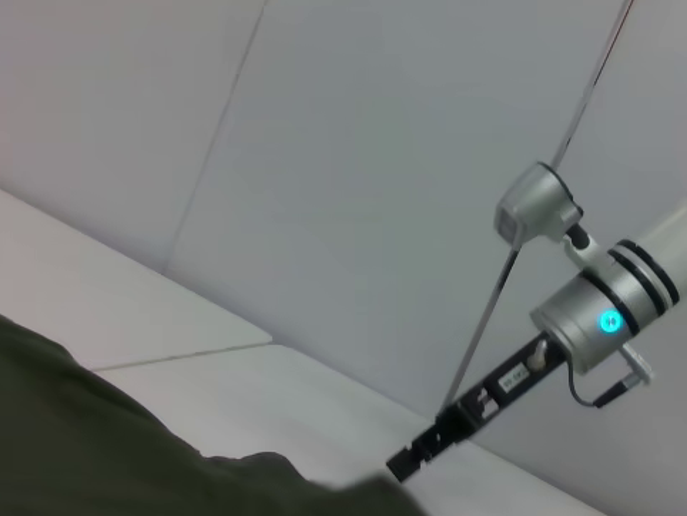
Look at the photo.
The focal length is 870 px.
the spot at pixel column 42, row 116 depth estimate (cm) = 109
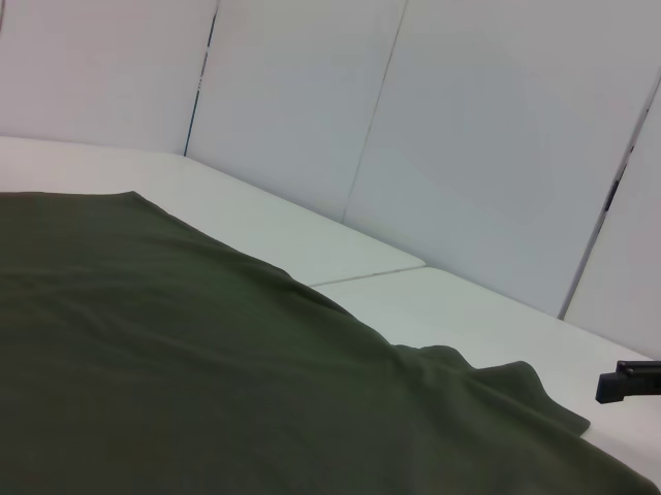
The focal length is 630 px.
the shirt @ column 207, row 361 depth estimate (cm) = 45
